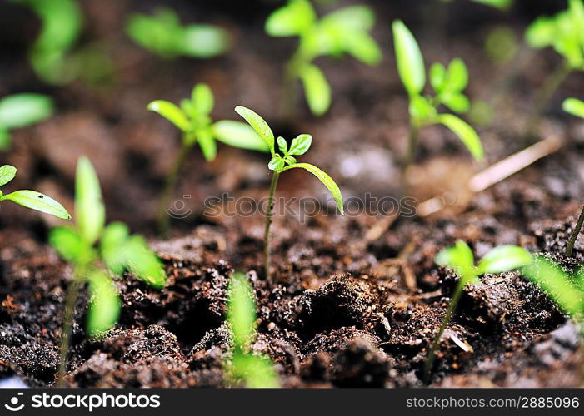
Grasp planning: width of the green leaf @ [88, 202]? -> 0.7 centimetres
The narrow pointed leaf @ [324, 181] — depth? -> 19.1 centimetres.
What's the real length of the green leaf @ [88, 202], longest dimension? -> About 2.3 centimetres.
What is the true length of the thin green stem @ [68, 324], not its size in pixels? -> Somewhere around 3.0 centimetres.
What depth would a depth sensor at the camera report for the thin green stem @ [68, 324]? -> About 19.7 centimetres from the camera.
